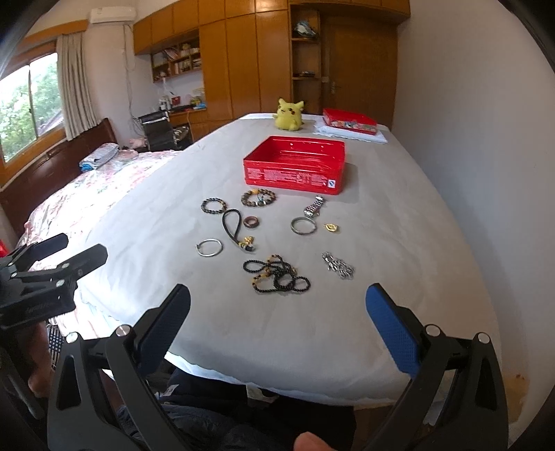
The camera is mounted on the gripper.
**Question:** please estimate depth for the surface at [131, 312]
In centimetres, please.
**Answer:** About 27.0cm

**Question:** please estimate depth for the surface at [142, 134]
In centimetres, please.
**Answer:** About 253.2cm

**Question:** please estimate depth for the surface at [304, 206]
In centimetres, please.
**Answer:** About 46.1cm

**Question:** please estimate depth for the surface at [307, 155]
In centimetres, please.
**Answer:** About 67.2cm

